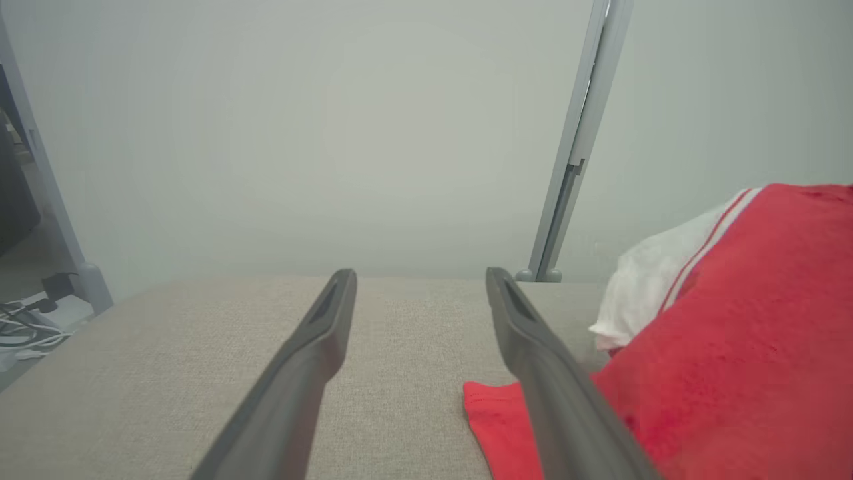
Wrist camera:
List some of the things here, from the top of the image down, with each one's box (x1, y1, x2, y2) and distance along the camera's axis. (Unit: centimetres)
- white cloth: [590, 189, 761, 350], 25.8 cm
- white power strip: [21, 292, 94, 334], 85.8 cm

